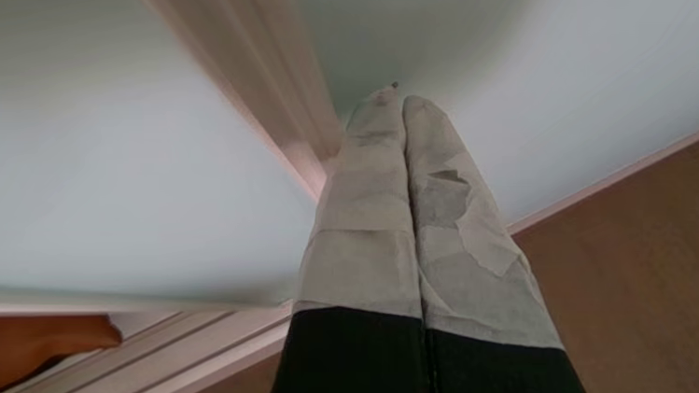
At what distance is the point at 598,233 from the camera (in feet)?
3.05

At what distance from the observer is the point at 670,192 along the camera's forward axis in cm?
94.4

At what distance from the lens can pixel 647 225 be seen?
36.75 inches

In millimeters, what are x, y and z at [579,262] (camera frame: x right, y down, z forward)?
(348, 99, 922)

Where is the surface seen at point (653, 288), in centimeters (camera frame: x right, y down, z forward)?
(45.6, 13.7, 91.5)

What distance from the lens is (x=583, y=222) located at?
0.93 meters

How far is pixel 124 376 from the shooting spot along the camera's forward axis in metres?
0.85

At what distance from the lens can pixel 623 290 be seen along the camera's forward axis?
35.96 inches

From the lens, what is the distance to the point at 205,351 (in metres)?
0.85

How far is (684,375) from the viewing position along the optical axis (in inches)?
35.09

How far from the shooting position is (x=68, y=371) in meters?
0.86

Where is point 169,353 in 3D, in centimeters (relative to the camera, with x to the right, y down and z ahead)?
(-25.2, 21.8, 85.8)
